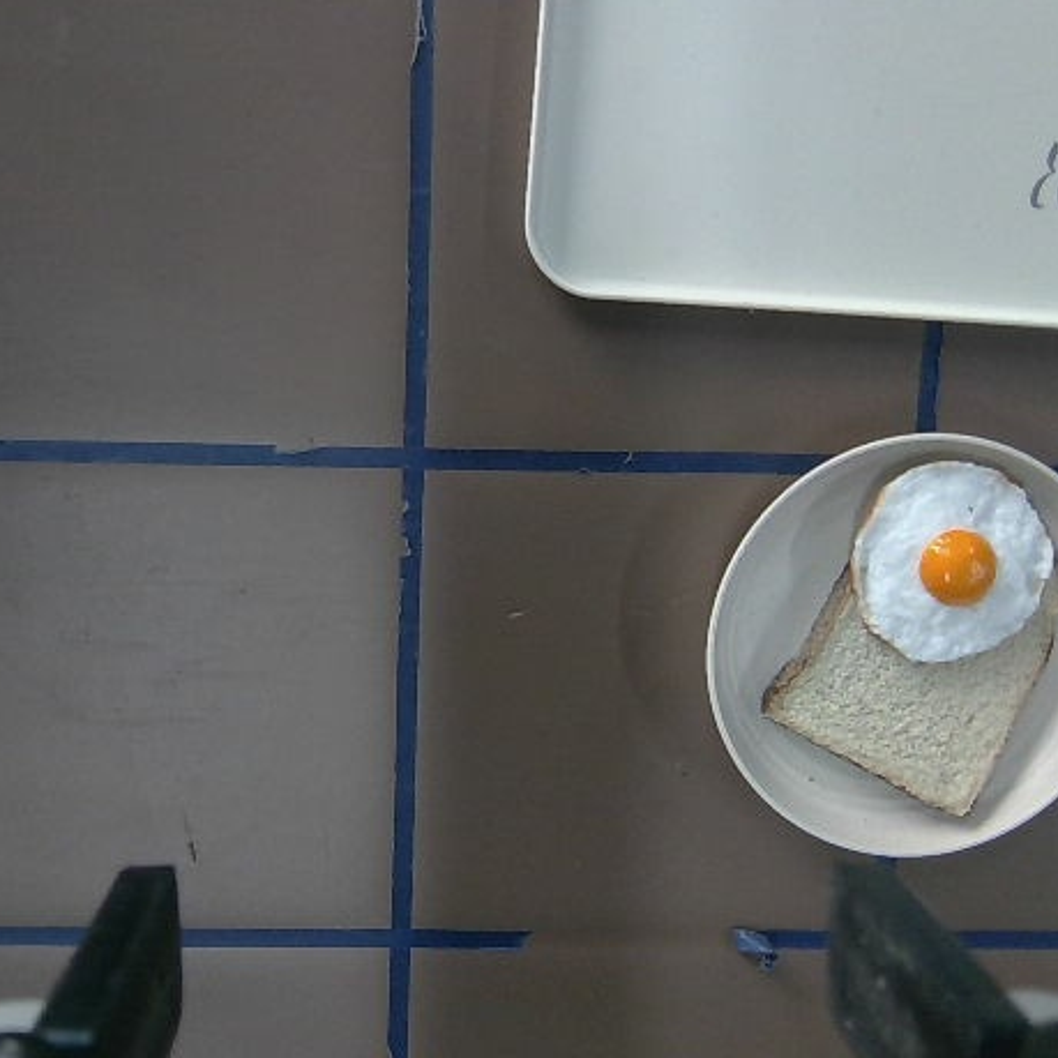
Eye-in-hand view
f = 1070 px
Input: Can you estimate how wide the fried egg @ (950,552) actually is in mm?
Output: ~89mm
